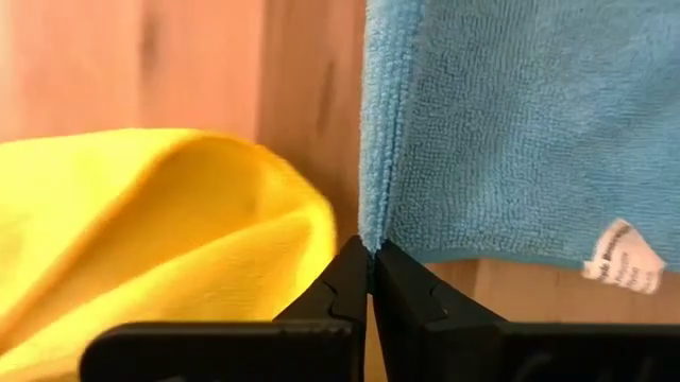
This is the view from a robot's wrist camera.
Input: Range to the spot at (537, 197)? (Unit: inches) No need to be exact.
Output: 5 inches
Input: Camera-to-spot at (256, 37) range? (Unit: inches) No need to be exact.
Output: 5 inches
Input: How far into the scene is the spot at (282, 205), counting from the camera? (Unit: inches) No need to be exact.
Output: 4 inches
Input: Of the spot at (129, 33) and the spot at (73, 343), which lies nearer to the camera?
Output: the spot at (73, 343)
